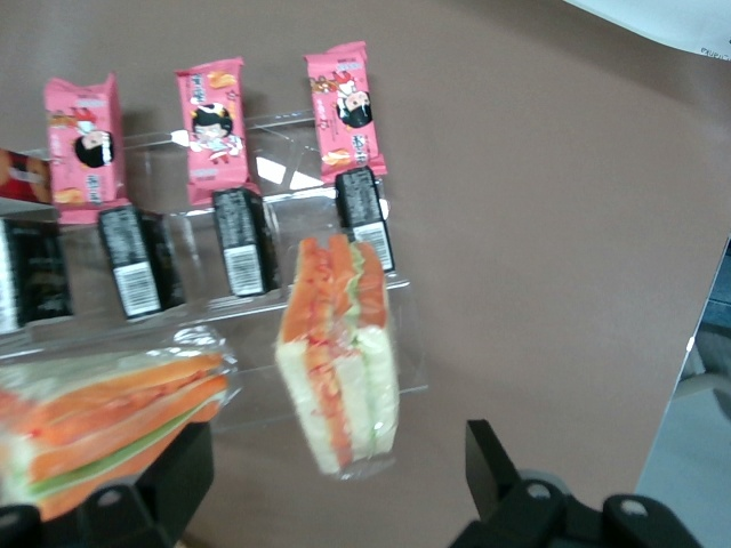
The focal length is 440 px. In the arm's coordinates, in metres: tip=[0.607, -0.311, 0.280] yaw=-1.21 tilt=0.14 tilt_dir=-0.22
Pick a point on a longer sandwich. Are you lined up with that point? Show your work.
Longer sandwich: at (336, 362)
Where the gripper would land: (342, 388)
Offset right in the image ≈ -0.002 m
Offset up in the image ≈ 0.015 m
Image right, in the arm's axes = (cos(yaw), sin(yaw)) = (cos(-1.21), sin(-1.21)) = (0.353, -0.936)
Image up, in the arm's axes = (-sin(yaw), cos(yaw)) = (0.936, 0.353)
Move = offset right × image right + offset up × image up = -0.002 × (0.353, -0.936) + 0.015 × (0.936, 0.353) = (0.013, 0.007) m
Goal = tip + move = (0.607, -0.311) + (0.013, 0.007) = (0.620, -0.304) m
Length of the move = √(0.013² + 0.007²) = 0.015 m
Lined up (within 0.02 m)? 0.015 < 0.02, so yes
